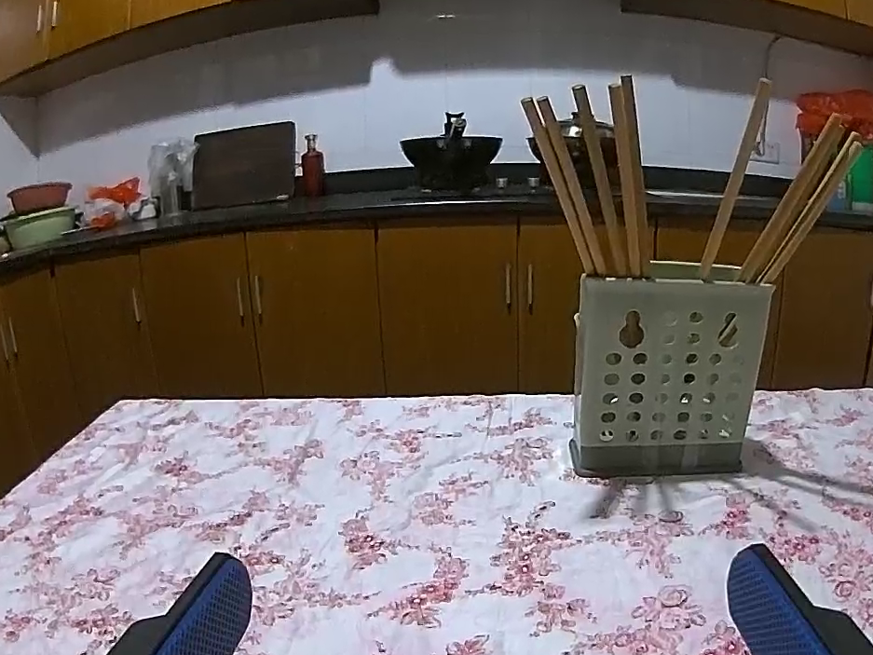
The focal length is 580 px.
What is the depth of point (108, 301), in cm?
152.5
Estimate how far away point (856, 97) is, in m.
1.714
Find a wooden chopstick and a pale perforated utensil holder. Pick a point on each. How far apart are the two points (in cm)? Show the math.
Wooden chopstick: pixel (619, 256), depth ≈ 34.3 cm
Pale perforated utensil holder: pixel (670, 349), depth ≈ 37.1 cm
Offset in the image plane ≈ 6.9 cm
Depth offset = 37.1 - 34.3 = 2.8 cm
Straight-line distance = sqrt(offset in the image plane^2 + depth offset^2) = sqrt(6.9^2 + 2.8^2) = 7.4 cm
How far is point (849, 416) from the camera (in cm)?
49.3
